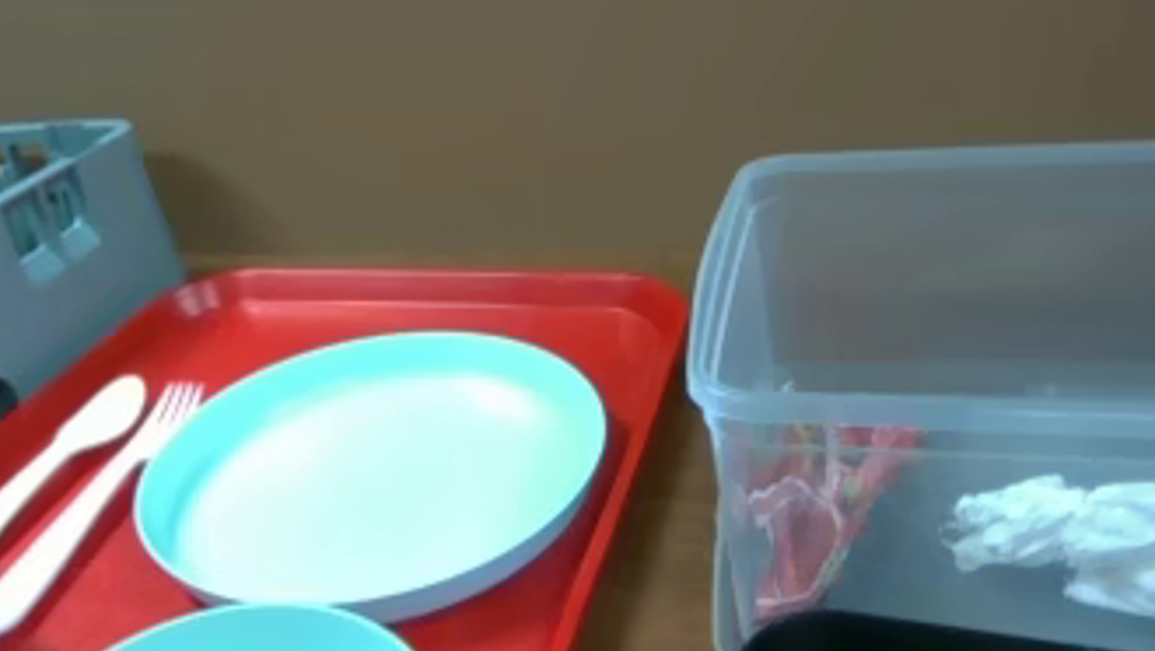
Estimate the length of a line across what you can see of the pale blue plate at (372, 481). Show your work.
Actual span: about 17.6 cm
Edges: (145, 477), (589, 477)
Span in pixels = 589 - 145 = 444 px
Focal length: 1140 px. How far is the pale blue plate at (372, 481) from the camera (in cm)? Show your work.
Depth = focal length * actual span / span in pixels = 1140 * 17.6 / 444 = 45.2 cm
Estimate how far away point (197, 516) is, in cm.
44.6
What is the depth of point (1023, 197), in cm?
41.5
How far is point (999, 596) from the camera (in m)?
0.316
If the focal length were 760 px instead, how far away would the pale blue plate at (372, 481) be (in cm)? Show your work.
Depth = focal length * actual span / span in pixels = 760 * 17.6 / 444 = 30.1 cm
